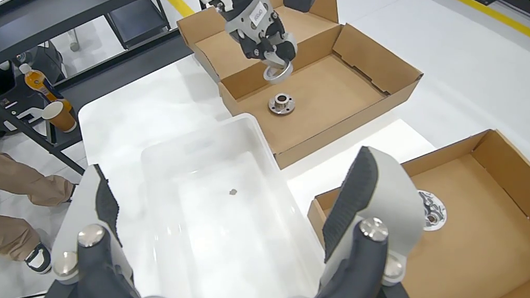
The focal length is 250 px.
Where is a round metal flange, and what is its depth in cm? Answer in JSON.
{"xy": [434, 209], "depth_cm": 32.7}
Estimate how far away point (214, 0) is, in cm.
34.1
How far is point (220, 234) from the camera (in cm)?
40.9
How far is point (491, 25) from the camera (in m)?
1.279
